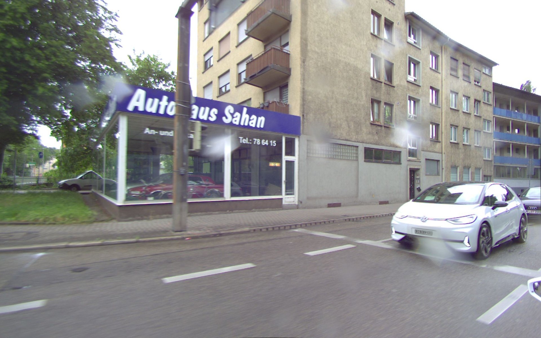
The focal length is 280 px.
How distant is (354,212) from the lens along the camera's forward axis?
12.7m

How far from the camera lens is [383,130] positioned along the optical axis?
1852cm

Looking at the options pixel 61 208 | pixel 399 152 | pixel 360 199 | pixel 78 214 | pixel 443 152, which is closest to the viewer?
pixel 78 214

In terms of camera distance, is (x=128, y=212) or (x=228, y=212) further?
(x=228, y=212)

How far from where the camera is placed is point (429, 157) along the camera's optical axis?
72.6 feet

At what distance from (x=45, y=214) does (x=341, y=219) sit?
10.4 meters

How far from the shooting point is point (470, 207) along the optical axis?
5.66m

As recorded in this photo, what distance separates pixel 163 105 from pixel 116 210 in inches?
150

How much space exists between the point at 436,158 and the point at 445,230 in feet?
66.3

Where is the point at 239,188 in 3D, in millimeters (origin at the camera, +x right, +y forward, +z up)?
(-2089, 17764, -1064)

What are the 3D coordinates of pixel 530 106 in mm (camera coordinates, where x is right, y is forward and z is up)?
(35217, 37809, 8501)

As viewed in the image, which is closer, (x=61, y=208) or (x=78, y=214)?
(x=78, y=214)

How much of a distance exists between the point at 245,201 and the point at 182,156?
4563 millimetres

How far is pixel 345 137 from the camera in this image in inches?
636

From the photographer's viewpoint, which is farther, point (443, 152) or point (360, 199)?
point (443, 152)

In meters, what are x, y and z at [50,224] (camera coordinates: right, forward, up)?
(-6.75, 8.45, -1.58)

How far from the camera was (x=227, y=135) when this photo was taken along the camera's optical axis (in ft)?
38.1

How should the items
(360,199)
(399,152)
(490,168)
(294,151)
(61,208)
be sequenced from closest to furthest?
1. (61,208)
2. (294,151)
3. (360,199)
4. (399,152)
5. (490,168)

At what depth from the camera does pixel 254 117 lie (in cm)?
1232

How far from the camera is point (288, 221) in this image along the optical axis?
33.0 feet

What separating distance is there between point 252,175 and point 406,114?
478 inches

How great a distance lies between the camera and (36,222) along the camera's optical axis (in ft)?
27.6

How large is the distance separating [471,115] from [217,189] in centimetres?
2622
